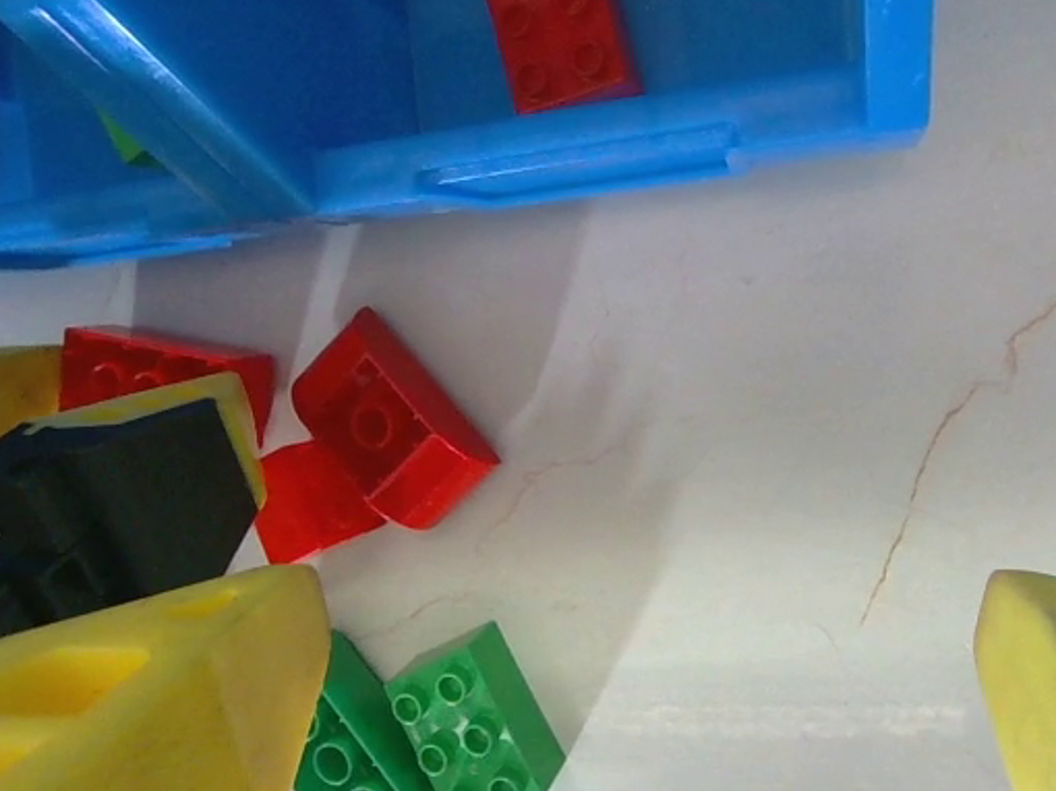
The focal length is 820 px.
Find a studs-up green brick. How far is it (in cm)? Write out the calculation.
Pixel: (464, 705)
Opposite edges: (418, 759), (534, 698)
Size in pixels = √((534 − 418)² + (759 − 698)²) = 131 px
Actual size ≈ 3.6 cm
Distance = focal length × actual size / size in pixels = 820 × 3.6 / 131 = 22.5 cm
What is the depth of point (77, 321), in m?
0.283
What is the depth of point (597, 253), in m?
0.235
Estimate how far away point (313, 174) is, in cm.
19.2
